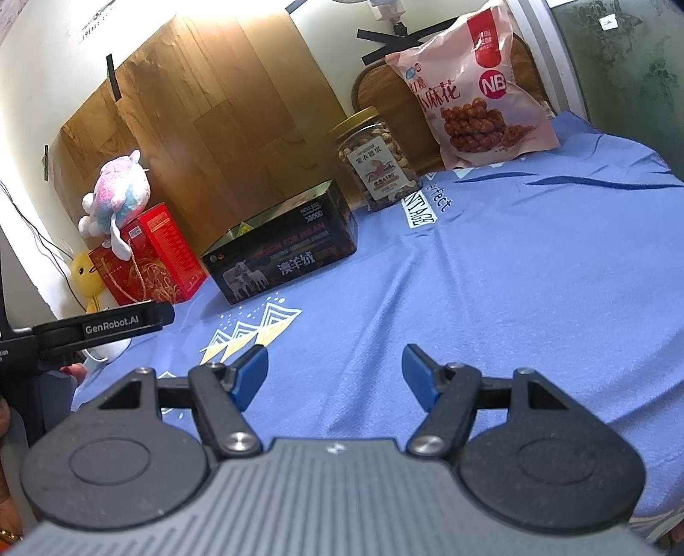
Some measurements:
[request] distance the point at pixel column 283, row 261 and the red gift box at pixel column 149, row 257
Reply in plain English.
[reply] The straight-line distance between the point at pixel column 283, row 261 and the red gift box at pixel column 149, row 257 is 33.2cm.
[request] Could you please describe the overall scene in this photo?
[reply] A gripper with dark jaws is seen close up over a bed-like surface covered in blue fabric. Along the far side are a red box with a plush toy by it, a black box, a clear jar with a gold lid and a pink snack bag, with wooden panels behind. Another device, marked GenRobot.AI, reaches in from the left.
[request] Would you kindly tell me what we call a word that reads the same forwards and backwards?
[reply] A palindrome
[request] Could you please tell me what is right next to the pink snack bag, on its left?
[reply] A clear jar with a gold lid is next to the bag, on its left.
[request] Are the camera and the point at column 470, row 304 less than 50cm apart? True or false?
[reply] True
[request] I'm wondering how far the point at column 74, row 311 is from the point at column 523, row 178. Reply in plain English.
[reply] distance from the point at column 523, row 178 to the point at column 74, row 311 is roughly 111.6cm
[request] closer to camera: the red gift box at pixel column 149, row 257 or the point at pixel column 283, row 261? Reply in plain English.
[reply] Between the red gift box at pixel column 149, row 257 and the point at pixel column 283, row 261, the one closer to the camera is the point at pixel column 283, row 261.
